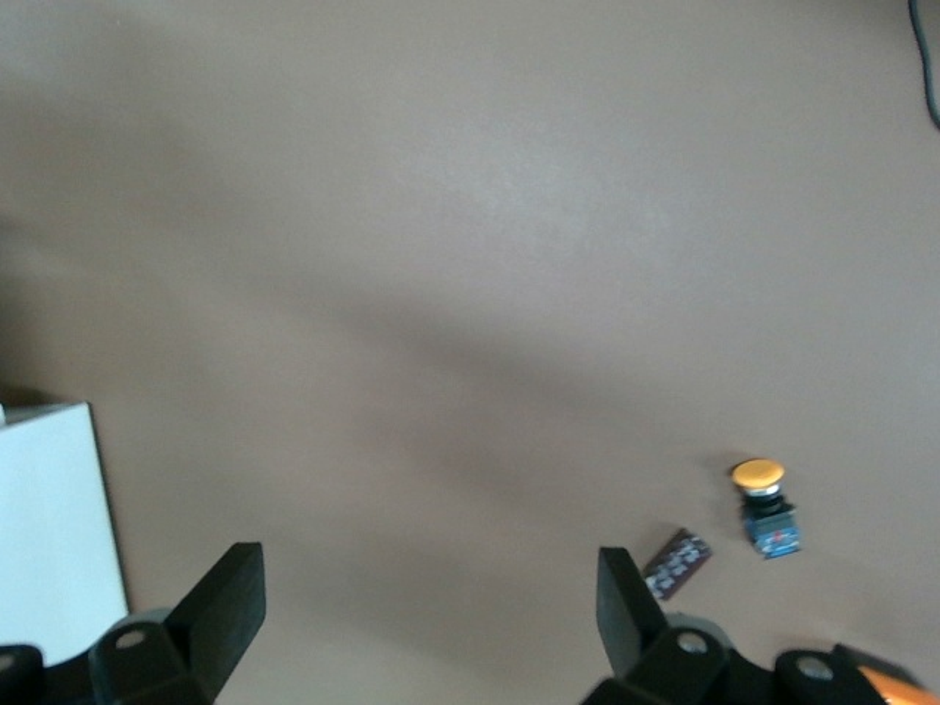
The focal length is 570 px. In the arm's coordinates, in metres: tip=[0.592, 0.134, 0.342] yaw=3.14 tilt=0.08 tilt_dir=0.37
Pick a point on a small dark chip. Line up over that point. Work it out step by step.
Small dark chip: at (683, 554)
Going straight down, the gripper lands at: (485, 366)
Offset right in the image ~ 0.173 m
Offset up in the image ~ -0.166 m
Image right, in the arm's axes = (cos(yaw), sin(yaw)) = (cos(3.14), sin(3.14)) = (-1.000, 0.002)
Image up, in the arm's axes = (-sin(yaw), cos(yaw)) = (-0.002, -1.000)
Move = offset right * image right + offset up * image up = 0.173 * (-1.000, 0.002) + (-0.166) * (-0.002, -1.000) = (-0.173, 0.166) m
New position = tip + move = (0.592, 0.134) + (-0.173, 0.166) = (0.419, 0.300) m
Length of the move = sqrt((-0.173)**2 + 0.166**2) = 0.240 m
Lined up already (within 0.02 m)? 0.240 >= 0.02, so no
